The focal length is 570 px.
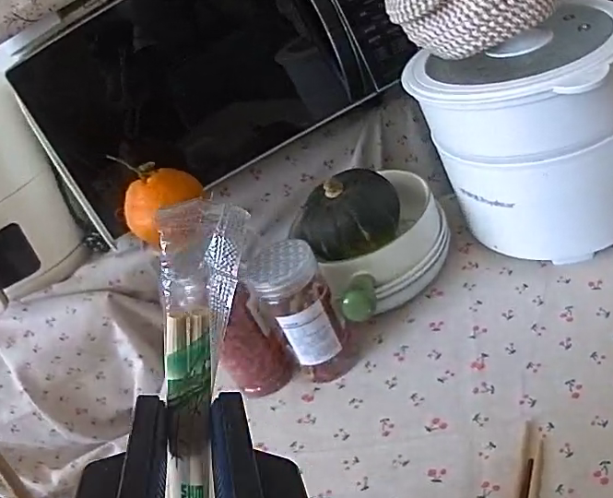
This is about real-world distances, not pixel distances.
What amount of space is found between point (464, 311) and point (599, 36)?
27.2 centimetres

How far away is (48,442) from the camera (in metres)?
0.702

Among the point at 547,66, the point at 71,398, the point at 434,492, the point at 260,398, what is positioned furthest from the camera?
the point at 71,398

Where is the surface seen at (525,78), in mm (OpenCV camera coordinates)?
(174, -130, 405)

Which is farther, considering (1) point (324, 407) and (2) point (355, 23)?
(2) point (355, 23)

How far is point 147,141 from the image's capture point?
24.35 inches

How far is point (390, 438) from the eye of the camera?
421mm

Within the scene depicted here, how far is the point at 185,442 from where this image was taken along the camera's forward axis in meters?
0.117

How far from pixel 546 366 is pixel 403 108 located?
0.439 meters

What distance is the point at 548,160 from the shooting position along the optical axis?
1.393 ft

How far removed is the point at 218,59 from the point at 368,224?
0.847 feet

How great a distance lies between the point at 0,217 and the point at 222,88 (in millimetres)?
326

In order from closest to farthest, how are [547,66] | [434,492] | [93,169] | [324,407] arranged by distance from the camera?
[434,492] → [547,66] → [324,407] → [93,169]

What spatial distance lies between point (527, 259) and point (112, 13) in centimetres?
49.2

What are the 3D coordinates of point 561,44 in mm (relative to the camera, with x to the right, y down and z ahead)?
(226, -172, 432)

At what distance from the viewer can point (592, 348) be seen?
40.5 centimetres

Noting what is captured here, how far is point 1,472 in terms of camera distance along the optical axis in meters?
0.261

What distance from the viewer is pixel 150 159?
627 millimetres

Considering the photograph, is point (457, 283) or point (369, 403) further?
point (457, 283)

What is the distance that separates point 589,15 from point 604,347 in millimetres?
295

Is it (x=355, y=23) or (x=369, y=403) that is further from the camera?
(x=355, y=23)

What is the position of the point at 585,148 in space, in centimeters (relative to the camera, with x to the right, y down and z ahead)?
(22.7, -7.9, 41.2)

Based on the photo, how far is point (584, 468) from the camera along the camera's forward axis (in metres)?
0.329
